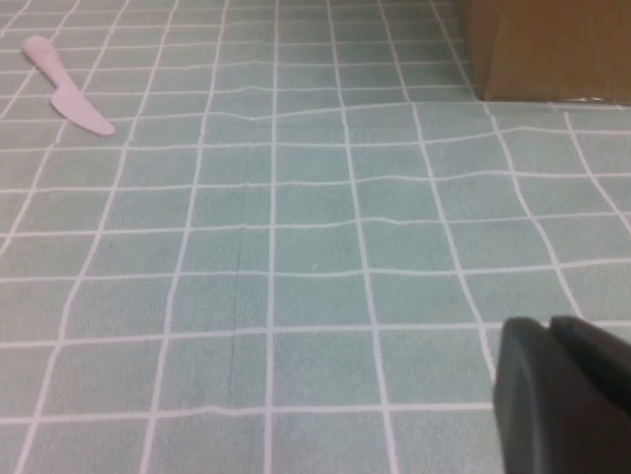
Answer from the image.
Which sits closer to the camera, the pink knife at (66,100) or point (69,190), in this frame?
Point (69,190).

Which of the brown box at (555,43) and the green tablecloth at (294,258) is at the front, depth-wise?
The green tablecloth.

From where this photo was taken, how far away is point (175,18)? Use cm.
About 55.4 cm.

From where this photo was taken, how far away is point (23,434)? Use cm.
About 24.6 cm.

